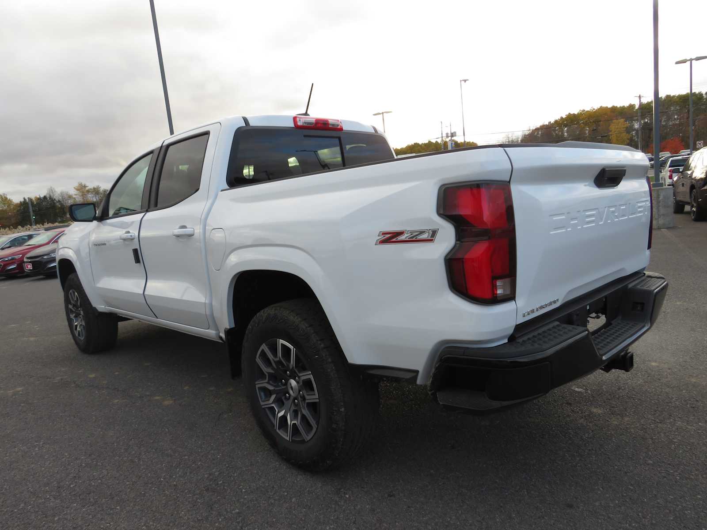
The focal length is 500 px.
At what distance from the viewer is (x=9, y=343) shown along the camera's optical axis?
6.21 m

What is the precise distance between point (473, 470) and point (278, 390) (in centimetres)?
110

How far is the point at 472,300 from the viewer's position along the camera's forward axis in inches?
76.2

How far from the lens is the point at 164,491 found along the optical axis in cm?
260

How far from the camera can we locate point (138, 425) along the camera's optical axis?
3416 mm

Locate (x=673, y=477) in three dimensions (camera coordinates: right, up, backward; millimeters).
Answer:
(1513, -1005, -2383)

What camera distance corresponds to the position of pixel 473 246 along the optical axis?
6.30 feet

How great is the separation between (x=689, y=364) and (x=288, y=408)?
300 cm

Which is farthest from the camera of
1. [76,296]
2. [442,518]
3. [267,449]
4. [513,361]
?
[76,296]

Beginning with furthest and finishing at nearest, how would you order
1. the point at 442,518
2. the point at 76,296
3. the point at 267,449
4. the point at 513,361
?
1. the point at 76,296
2. the point at 267,449
3. the point at 442,518
4. the point at 513,361

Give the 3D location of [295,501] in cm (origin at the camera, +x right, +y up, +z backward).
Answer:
(-28, -115, -244)

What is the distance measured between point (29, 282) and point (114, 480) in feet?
45.8

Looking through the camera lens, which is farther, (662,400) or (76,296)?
(76,296)

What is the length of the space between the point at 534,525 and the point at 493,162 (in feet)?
5.02

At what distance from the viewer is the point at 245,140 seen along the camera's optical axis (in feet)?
11.0

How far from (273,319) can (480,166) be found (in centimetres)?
133

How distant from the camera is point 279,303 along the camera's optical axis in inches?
106

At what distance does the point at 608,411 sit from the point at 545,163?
6.00ft

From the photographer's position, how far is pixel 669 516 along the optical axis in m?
2.11

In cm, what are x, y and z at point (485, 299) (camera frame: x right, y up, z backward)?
(51, -13, -192)

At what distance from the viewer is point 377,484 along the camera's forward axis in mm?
2527

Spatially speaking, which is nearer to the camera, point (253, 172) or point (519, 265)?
point (519, 265)

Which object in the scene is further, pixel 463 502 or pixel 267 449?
pixel 267 449
